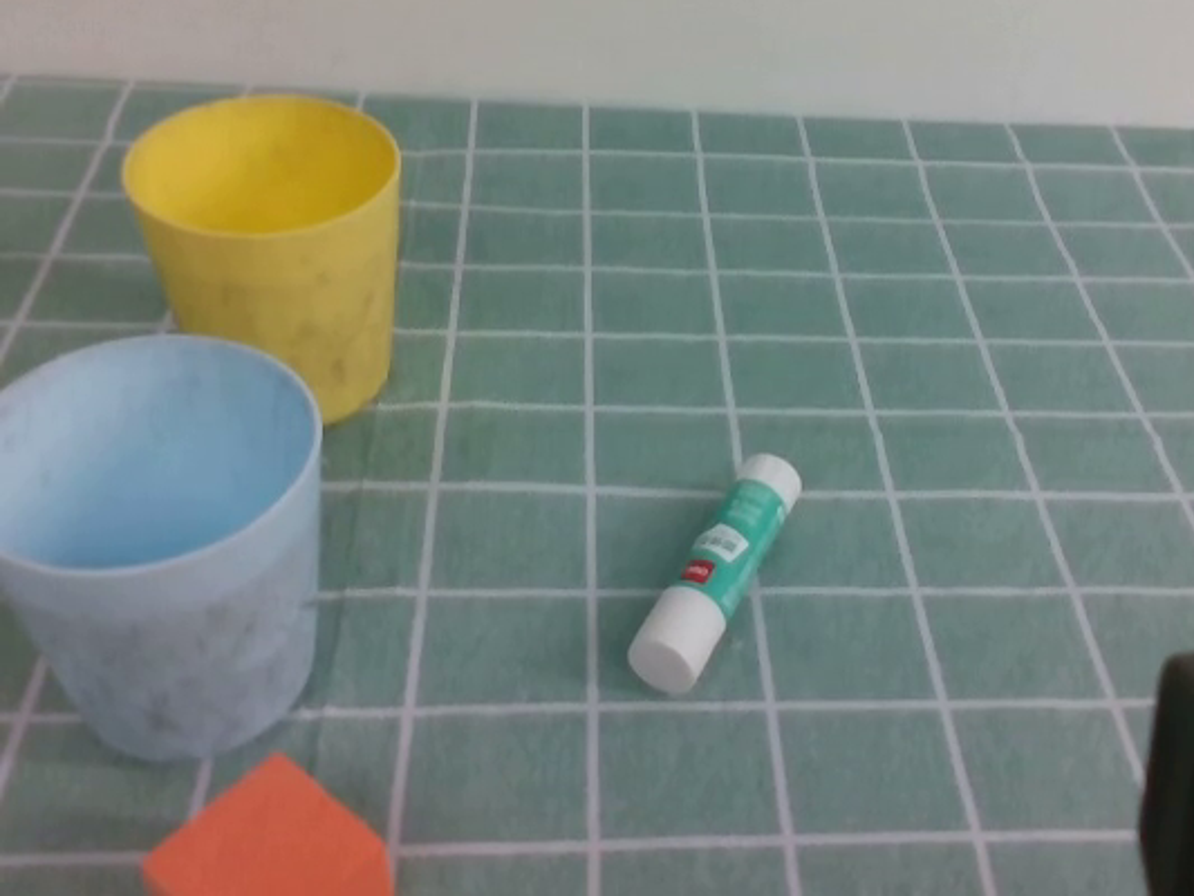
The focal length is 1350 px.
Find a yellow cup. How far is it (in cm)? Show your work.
Position in the image: (272, 245)
Endpoints: (151, 254), (397, 261)
Size in pixels = √((397 - 151)² + (261 - 254)²) = 246 px
Real size ≈ 7.2 cm
Depth = focal length · real size / size in pixels = 1350 · 7.2 / 246 = 39.5 cm
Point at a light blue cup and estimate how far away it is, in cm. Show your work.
Position in the image: (155, 534)
Endpoints: (161, 334), (161, 760)
Size in pixels = 760 - 334 = 426 px
Real size ≈ 11.3 cm
Depth = focal length · real size / size in pixels = 1350 · 11.3 / 426 = 35.8 cm
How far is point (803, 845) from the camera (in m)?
0.36
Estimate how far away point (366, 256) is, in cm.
41.7
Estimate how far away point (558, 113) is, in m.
0.62
